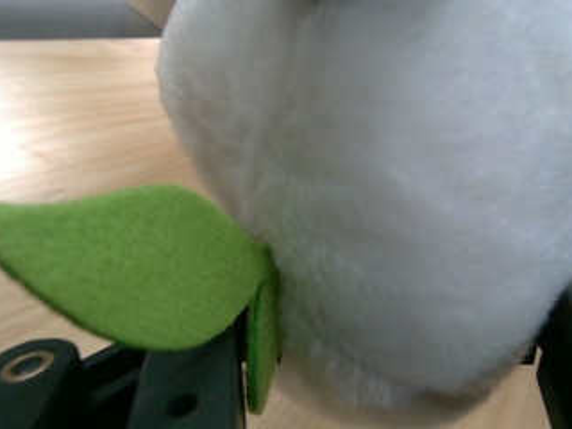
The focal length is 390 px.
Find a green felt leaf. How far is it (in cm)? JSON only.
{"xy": [133, 256], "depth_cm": 4.5}
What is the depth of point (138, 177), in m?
0.274
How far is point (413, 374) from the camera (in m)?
0.069
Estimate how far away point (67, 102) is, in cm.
30.4
